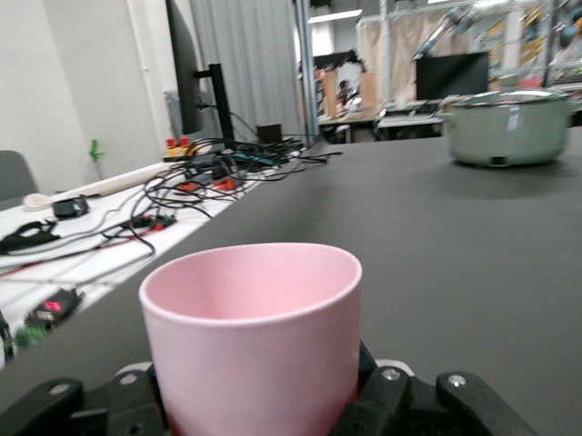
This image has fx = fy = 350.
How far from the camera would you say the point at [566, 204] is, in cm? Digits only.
52.1
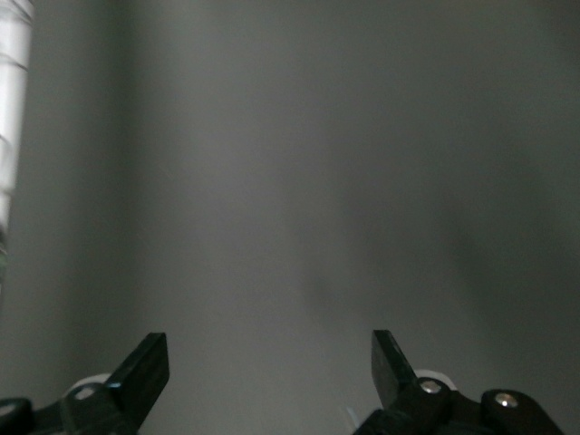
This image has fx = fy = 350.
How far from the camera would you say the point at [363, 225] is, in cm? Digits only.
45.6
